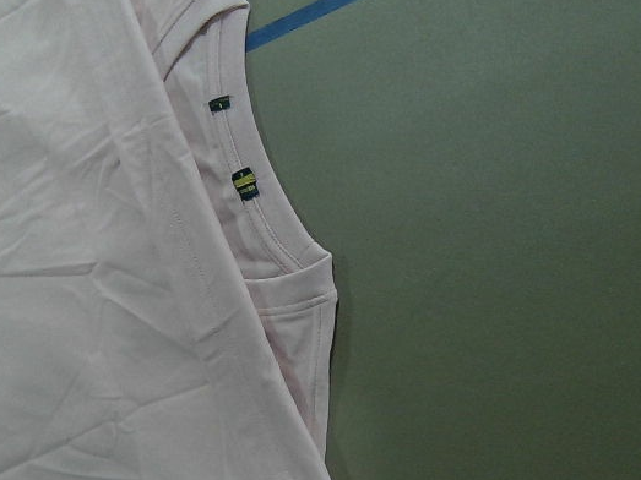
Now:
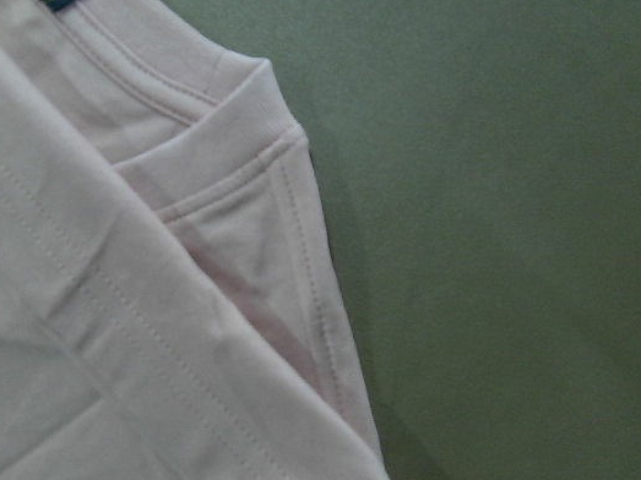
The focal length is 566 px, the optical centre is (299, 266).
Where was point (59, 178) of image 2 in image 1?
[220, 280]
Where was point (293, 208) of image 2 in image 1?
[320, 330]
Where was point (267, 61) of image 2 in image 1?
[330, 255]
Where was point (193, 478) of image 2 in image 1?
[236, 436]
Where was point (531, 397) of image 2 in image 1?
[402, 462]
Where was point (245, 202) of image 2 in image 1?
[299, 319]
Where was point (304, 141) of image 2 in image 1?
[335, 299]
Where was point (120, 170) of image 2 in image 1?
[248, 284]
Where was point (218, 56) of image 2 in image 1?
[309, 244]
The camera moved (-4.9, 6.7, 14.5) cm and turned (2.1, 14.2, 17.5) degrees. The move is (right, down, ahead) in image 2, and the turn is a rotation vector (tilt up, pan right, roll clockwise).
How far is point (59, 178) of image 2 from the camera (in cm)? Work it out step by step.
In image 1: (220, 280)
Lens distortion: small
Corrected for the turn = (220, 280) rotated by (-2.1, -14.2, -17.5) degrees = (83, 349)
Shift in y = 349 - 178 = 171 px
Pixels from centre = 349 - 266 = 83 px
Depth = (focal length × move down - pixels from centre × move ahead) / shift = (566 × 6.7 - 83 × 14.5) / 171 = (3792.2 - 1203.5) / 171 = 2588.7 / 171 = 15.1 cm
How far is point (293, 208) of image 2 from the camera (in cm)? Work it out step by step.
In image 1: (320, 330)
Lens distortion: small
Corrected for the turn = (320, 330) rotated by (-2.1, -14.2, -17.5) degrees = (202, 364)
Shift in y = 364 - 208 = 156 px
Pixels from centre = 364 - 266 = 98 px
Depth = (focal length × move down - pixels from centre × move ahead) / shift = (566 × 6.7 - 98 × 14.5) / 156 = (3792.2 - 1421) / 156 = 2371.2 / 156 = 15.2 cm
